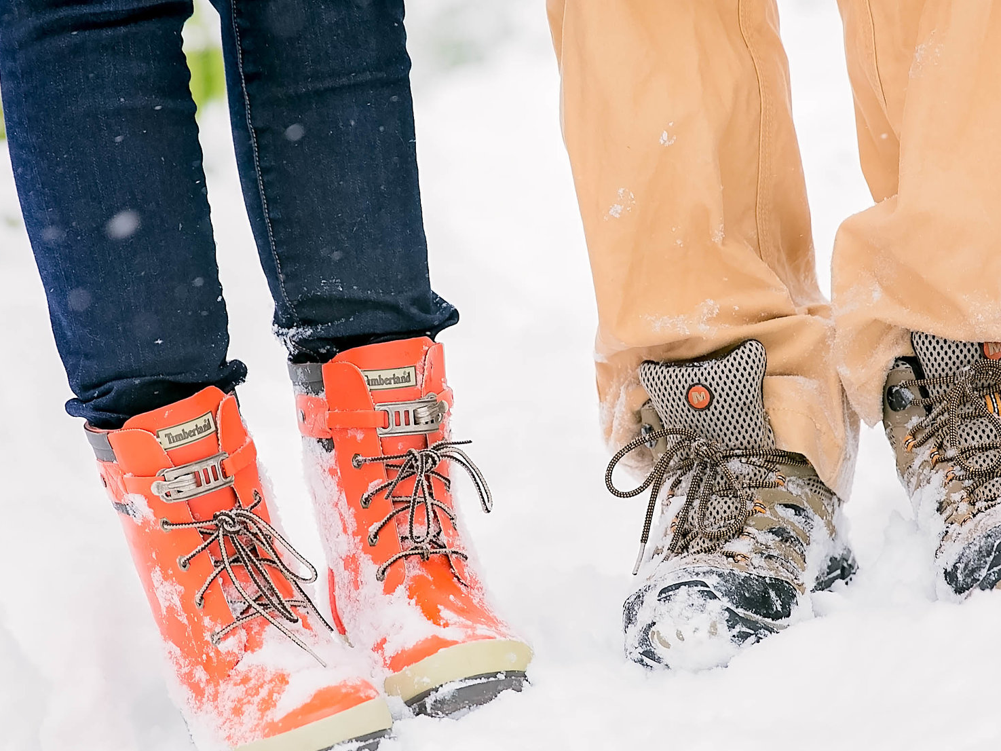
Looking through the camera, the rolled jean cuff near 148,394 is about 92 cm away.
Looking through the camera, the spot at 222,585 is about 94 cm away.
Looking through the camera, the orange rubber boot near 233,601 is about 93 cm away.
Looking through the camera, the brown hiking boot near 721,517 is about 102 cm away.
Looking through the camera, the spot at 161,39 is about 90 cm away.
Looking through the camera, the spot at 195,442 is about 93 cm away.
